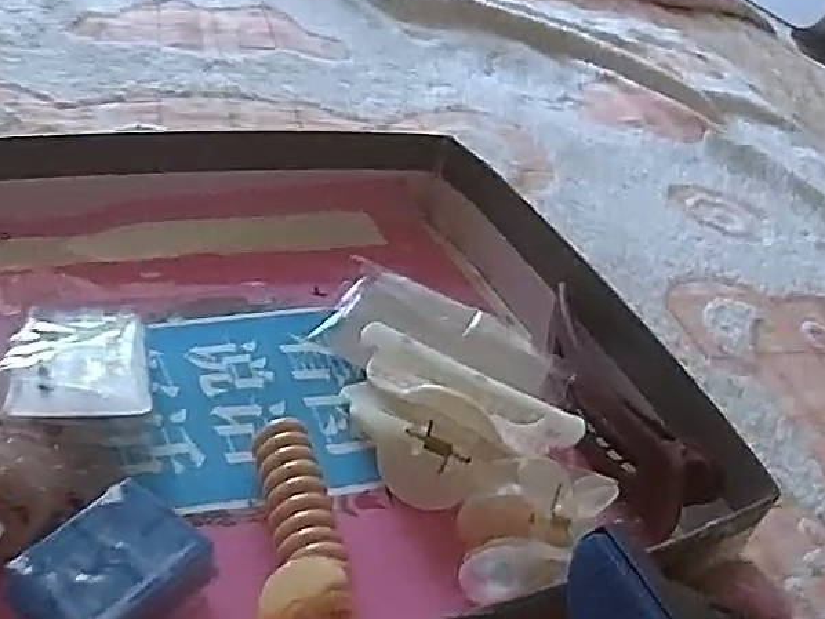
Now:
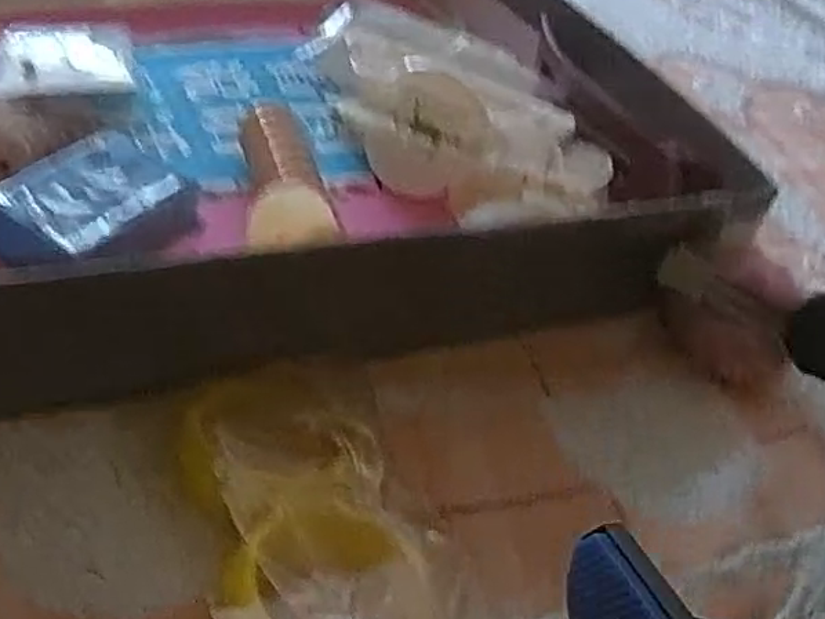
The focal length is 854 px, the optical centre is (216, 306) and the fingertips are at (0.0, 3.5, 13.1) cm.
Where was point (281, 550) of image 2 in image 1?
out of view
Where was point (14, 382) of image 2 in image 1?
out of view
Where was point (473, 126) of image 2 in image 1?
[485, 448]
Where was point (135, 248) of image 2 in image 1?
out of view
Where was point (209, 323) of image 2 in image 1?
out of view
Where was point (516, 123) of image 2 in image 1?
[526, 436]
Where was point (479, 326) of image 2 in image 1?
out of view
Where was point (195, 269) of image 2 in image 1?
out of view
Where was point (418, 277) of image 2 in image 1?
out of view
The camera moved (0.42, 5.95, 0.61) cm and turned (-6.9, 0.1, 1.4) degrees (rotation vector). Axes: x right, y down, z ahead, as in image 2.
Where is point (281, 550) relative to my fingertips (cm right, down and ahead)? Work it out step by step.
In image 1: out of view, so can't triangulate
Depth by eye ~ 13.6 cm
Right of the camera = (x - centre x) * depth / focal length = (281 - 216) * 13.6 / 854 = 1.0 cm
Down from the camera = (y - centre y) * depth / focal length = (550 - 306) * 13.6 / 854 = 3.9 cm
From the fingertips = (right, down, depth) - fingertips = (1.0, 3.9, 13.6) - (0.0, 3.5, 13.1) = (1.0, 0.4, 0.5) cm
Is that point where the fingertips would close? yes
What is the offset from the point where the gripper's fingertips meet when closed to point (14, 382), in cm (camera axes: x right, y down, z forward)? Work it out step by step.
In image 1: out of view, so can't triangulate
Depth by eye ~ 16.0 cm
Right of the camera = (x - centre x) * depth / focal length = (14 - 216) * 16.0 / 854 = -3.8 cm
Down from the camera = (y - centre y) * depth / focal length = (382 - 306) * 16.0 / 854 = 1.4 cm
From the fingertips = (right, down, depth) - fingertips = (-3.8, 1.4, 16.0) - (0.0, 3.5, 13.1) = (-3.8, -2.1, 2.9) cm
Is that point where the fingertips would close? no
